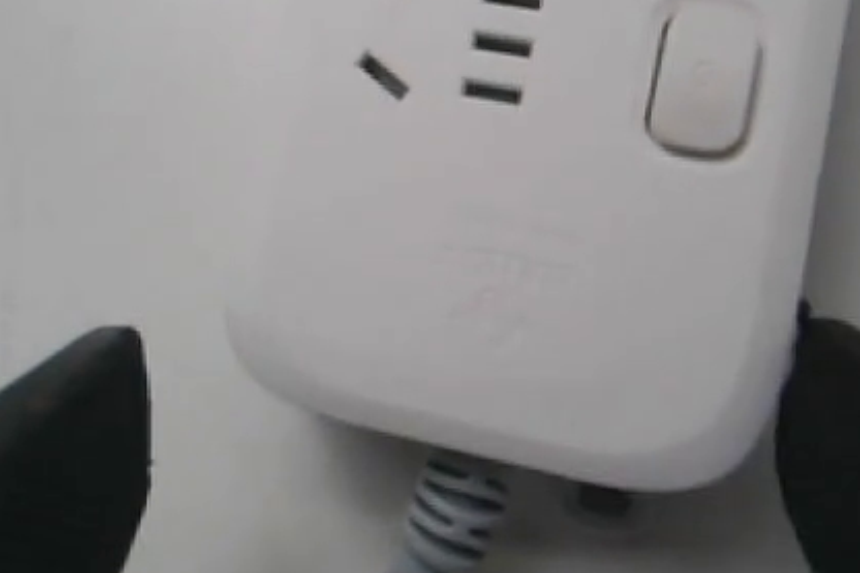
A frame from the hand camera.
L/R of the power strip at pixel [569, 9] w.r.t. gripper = right
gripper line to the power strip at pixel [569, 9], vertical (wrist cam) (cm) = up by 5
